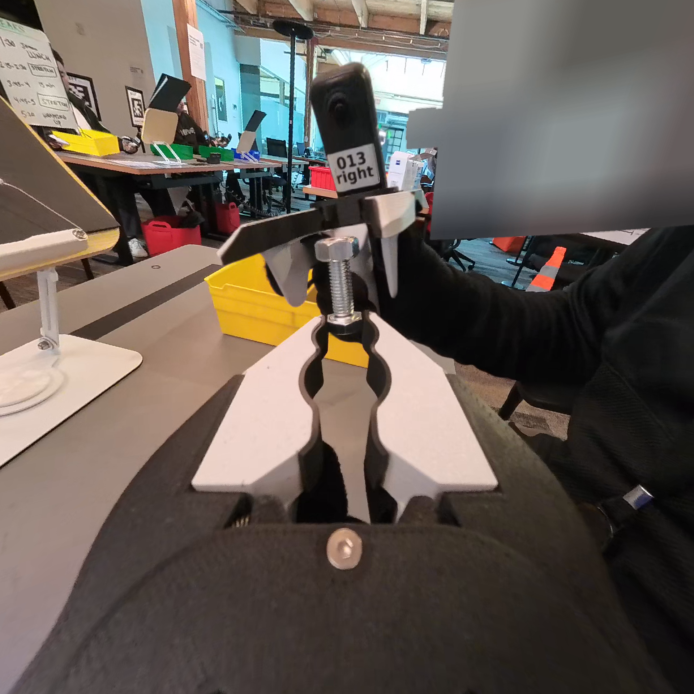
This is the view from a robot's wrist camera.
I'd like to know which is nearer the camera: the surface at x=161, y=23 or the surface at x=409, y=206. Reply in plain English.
Of the surface at x=409, y=206 and the surface at x=161, y=23, the one nearer the lens is the surface at x=409, y=206.
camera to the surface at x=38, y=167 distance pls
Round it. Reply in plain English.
Measured from the camera, the surface at x=38, y=167 is 0.3 m away.
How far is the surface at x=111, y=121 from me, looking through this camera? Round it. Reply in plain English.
From the viewpoint of this photo, the surface at x=111, y=121 is 4.5 m away.
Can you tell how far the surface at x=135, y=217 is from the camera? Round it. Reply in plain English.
The distance from the camera to the surface at x=135, y=217 comes out to 2.4 m.
